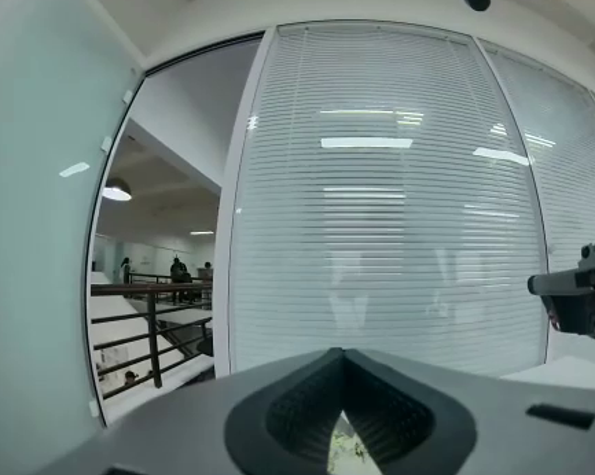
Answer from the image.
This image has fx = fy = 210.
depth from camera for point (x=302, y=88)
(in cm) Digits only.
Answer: 75.3
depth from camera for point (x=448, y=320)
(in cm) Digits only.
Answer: 47.9
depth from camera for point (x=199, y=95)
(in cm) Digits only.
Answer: 191.5
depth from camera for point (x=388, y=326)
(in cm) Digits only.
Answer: 51.9
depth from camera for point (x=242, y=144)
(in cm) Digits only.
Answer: 71.5
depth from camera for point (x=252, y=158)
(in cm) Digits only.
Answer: 70.4
